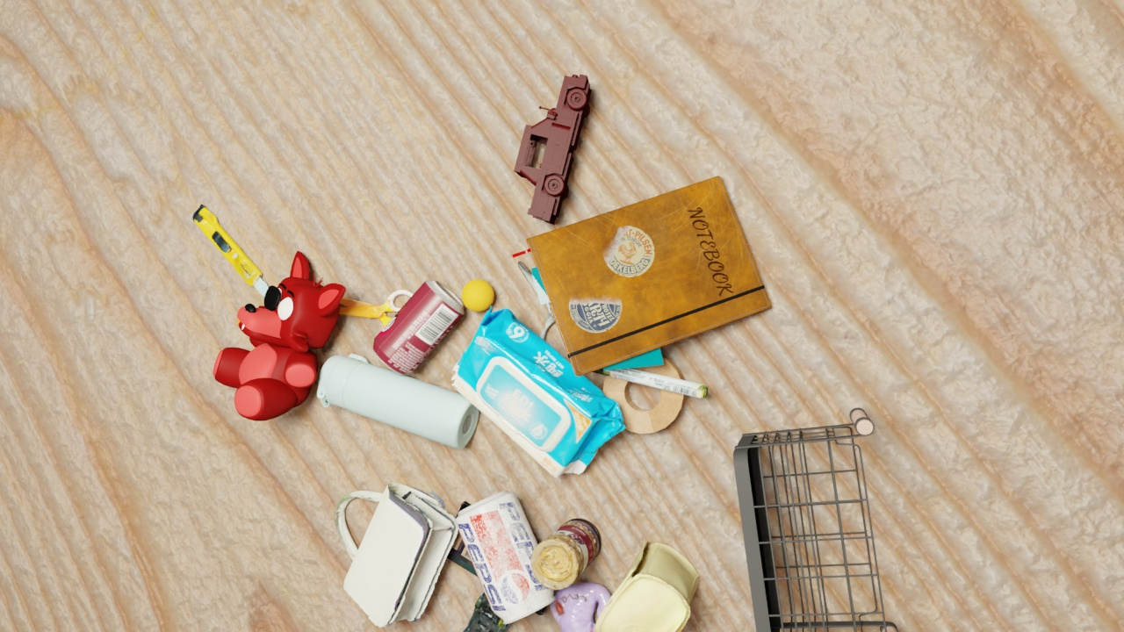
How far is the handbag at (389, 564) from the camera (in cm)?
102.0
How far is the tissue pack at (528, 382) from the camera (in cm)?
94.0
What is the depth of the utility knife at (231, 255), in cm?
111.5
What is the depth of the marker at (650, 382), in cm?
91.1
